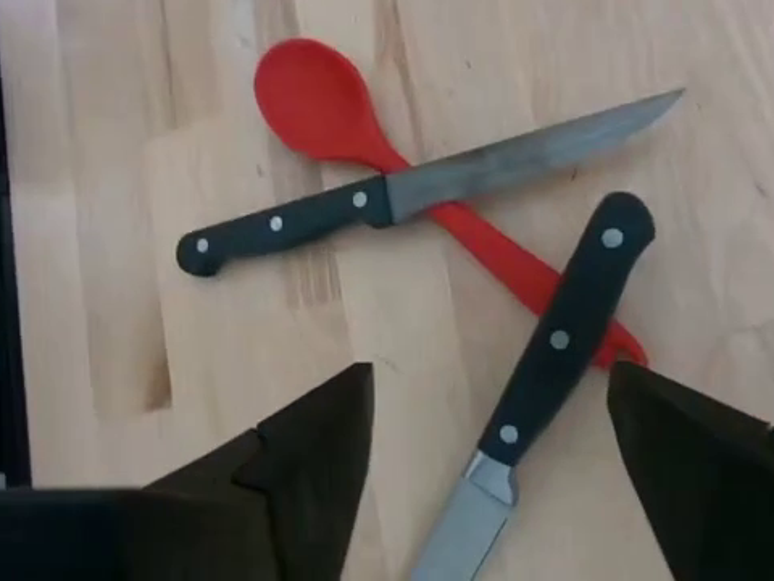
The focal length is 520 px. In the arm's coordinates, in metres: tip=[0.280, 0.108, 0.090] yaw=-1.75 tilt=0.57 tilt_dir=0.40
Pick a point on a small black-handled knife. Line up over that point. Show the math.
Small black-handled knife: pixel (565, 342)
Spot straight below the gripper: (538, 369)
Gap right in the image ~ 0.009 m
Gap up in the image ~ 0.009 m
Image right, in the arm's axes = (cos(yaw), sin(yaw)) = (cos(-1.75), sin(-1.75)) = (-0.178, -0.984)
Image up, in the arm's axes = (-sin(yaw), cos(yaw)) = (0.984, -0.178)
Move = gap right * image right + gap up * image up = 0.009 * (-0.178, -0.984) + 0.009 * (0.984, -0.178) = (0.007, -0.010) m
New position = tip + move = (0.280, 0.108) + (0.007, -0.010) = (0.287, 0.098) m
Length of the move = sqrt(0.007**2 + (-0.010)**2) = 0.012 m
Lined up before moving (within 0.02 m)? 0.012 < 0.02, so yes
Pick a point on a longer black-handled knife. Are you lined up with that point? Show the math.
Longer black-handled knife: pixel (407, 191)
Spot straight below the gripper: (538, 369)
Gap right in the image ~ -0.050 m
Gap up in the image ~ 0.067 m
Image right, in the arm's axes = (cos(yaw), sin(yaw)) = (cos(-1.75), sin(-1.75)) = (-0.178, -0.984)
Image up, in the arm's axes = (-sin(yaw), cos(yaw)) = (0.984, -0.178)
Move = gap right * image right + gap up * image up = -0.050 * (-0.178, -0.984) + 0.067 * (0.984, -0.178) = (0.075, 0.037) m
New position = tip + move = (0.280, 0.108) + (0.075, 0.037) = (0.355, 0.145) m
Length of the move = sqrt(0.075**2 + 0.037**2) = 0.084 m
Lined up (within 0.02 m)? 0.084 >= 0.02, so no
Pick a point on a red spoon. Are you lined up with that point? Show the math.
Red spoon: pixel (316, 97)
Spot straight below the gripper: (538, 369)
Gap right in the image ~ -0.094 m
Gap up in the image ~ 0.114 m
Image right, in the arm's axes = (cos(yaw), sin(yaw)) = (cos(-1.75), sin(-1.75)) = (-0.178, -0.984)
Image up, in the arm's axes = (-sin(yaw), cos(yaw)) = (0.984, -0.178)
Move = gap right * image right + gap up * image up = -0.094 * (-0.178, -0.984) + 0.114 * (0.984, -0.178) = (0.129, 0.072) m
New position = tip + move = (0.280, 0.108) + (0.129, 0.072) = (0.409, 0.180) m
Length of the move = sqrt(0.129**2 + 0.072**2) = 0.148 m
Lined up (within 0.02 m)? 0.148 >= 0.02, so no
